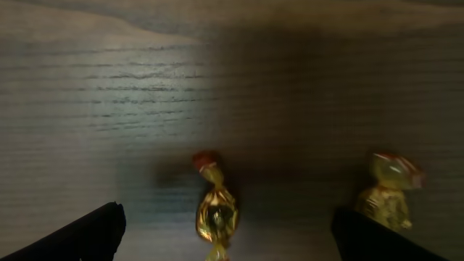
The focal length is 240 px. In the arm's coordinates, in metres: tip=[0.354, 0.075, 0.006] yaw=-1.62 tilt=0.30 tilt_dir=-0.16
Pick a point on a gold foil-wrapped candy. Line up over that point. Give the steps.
Gold foil-wrapped candy: at (216, 213)
Spot straight below the gripper: (230, 192)
Error right in the image: about -0.007 m
Error up in the image: about -0.008 m
Image right, in the arm's axes = (cos(yaw), sin(yaw)) = (cos(-1.62), sin(-1.62)) = (-0.049, -0.999)
Image up, in the arm's axes = (-sin(yaw), cos(yaw)) = (0.999, -0.049)
Move = error right * image right + error up * image up = -0.007 * (-0.049, -0.999) + (-0.008) * (0.999, -0.049) = (-0.008, 0.007) m
Target = tip + move = (0.354, 0.075) + (-0.008, 0.007) = (0.346, 0.082) m
Length of the move = sqrt((-0.008)^2 + 0.007^2) = 0.011 m
Lined up to begin with (within 0.02 m)? 0.011 < 0.02, so yes
